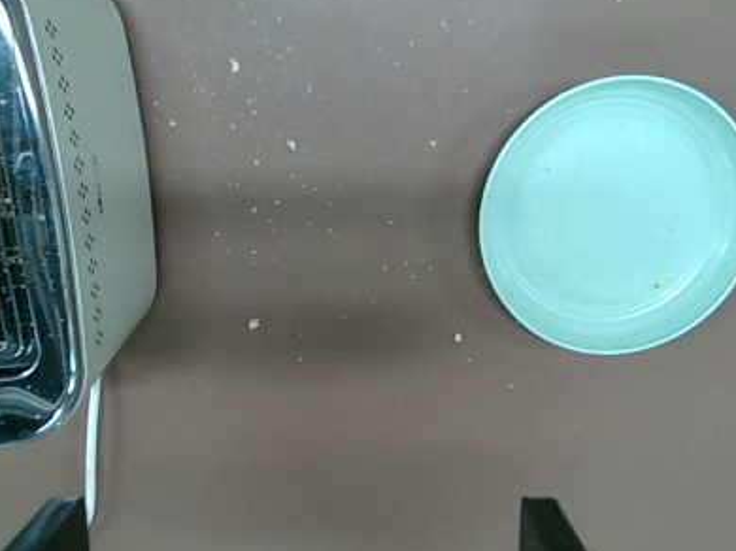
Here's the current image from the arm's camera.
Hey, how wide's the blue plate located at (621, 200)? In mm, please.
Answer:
200 millimeters.
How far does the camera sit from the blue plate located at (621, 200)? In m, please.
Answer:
0.523 meters.
